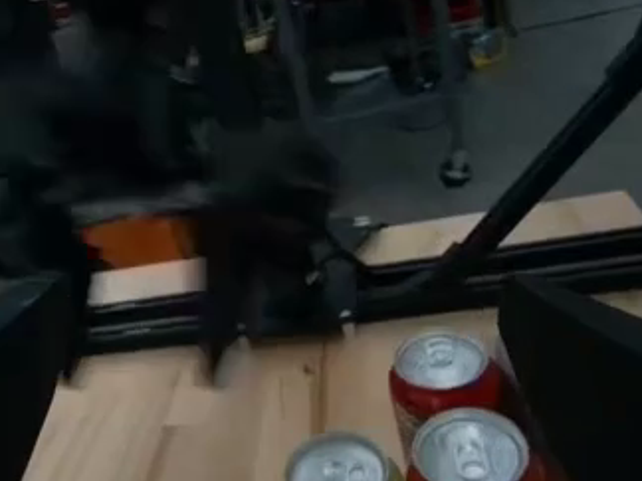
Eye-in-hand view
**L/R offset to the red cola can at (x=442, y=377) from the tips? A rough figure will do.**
right: 4 inches

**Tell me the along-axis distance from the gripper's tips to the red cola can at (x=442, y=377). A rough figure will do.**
8 inches

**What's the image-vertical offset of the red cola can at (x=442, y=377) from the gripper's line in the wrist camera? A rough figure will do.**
down: 6 inches

